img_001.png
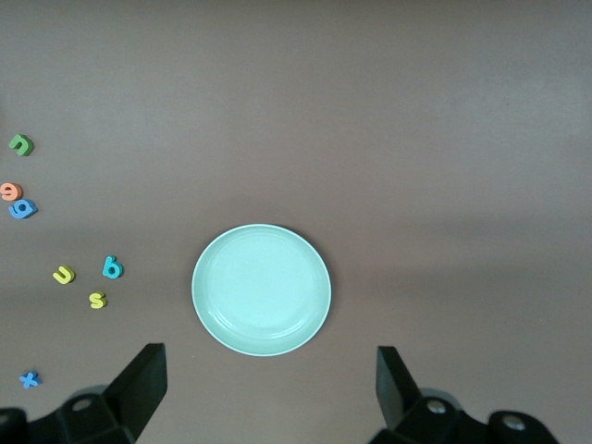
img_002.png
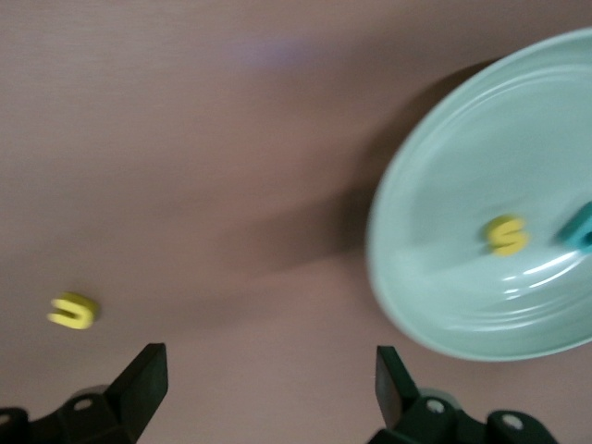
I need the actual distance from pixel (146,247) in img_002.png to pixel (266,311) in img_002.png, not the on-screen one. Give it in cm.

Around 9.2 centimeters, point to point.

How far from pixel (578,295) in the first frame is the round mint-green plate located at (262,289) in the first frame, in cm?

About 45.8 centimeters apart.

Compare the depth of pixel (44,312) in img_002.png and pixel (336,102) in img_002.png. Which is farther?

Pixel (44,312) in img_002.png is further away.

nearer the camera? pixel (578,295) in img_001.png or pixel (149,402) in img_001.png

That would be pixel (149,402) in img_001.png.

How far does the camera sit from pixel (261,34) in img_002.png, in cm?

Its depth is about 17.4 centimeters.

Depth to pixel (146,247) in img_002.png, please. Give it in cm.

It's 22.9 centimeters away.

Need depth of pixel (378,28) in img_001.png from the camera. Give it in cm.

Around 45.9 centimeters.

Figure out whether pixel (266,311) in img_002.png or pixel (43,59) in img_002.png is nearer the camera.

I'd say pixel (43,59) in img_002.png.

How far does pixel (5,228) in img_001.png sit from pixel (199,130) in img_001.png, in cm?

Roughly 33.4 centimeters.

